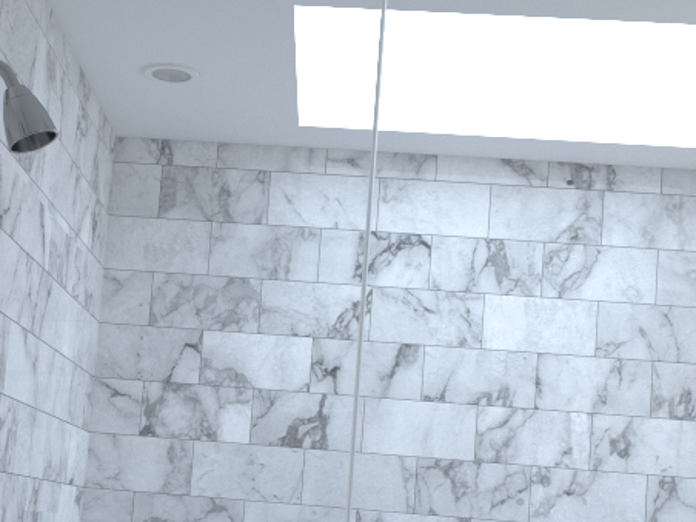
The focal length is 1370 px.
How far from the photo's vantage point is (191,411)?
6.24m

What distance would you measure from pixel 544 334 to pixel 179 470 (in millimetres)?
1770

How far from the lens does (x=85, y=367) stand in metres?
6.28

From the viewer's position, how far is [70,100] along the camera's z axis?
6521 mm

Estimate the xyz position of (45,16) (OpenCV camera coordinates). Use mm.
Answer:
(-1422, -1150, 6425)

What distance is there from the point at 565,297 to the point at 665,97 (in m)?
1.11

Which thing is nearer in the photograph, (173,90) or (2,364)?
(2,364)

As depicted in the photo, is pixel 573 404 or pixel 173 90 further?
pixel 173 90

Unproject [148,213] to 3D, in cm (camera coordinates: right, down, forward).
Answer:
(-100, -24, 683)

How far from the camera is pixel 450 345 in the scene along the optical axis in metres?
6.33

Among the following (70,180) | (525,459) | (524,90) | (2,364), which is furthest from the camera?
(524,90)

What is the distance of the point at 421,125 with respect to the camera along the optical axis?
6.77m

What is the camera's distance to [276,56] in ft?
21.4

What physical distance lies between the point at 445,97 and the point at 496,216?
0.65 m

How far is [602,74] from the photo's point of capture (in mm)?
6841

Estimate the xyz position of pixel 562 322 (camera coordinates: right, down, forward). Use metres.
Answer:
(0.97, 0.29, 6.36)

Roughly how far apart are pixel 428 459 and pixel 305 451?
55 centimetres

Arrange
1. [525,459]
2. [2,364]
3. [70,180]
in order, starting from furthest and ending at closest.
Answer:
[70,180]
[525,459]
[2,364]

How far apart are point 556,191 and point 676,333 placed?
0.92 metres

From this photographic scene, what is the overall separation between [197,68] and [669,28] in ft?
7.52

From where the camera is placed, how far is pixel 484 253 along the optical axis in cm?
658

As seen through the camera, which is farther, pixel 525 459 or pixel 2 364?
pixel 525 459

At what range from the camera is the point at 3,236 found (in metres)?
5.74
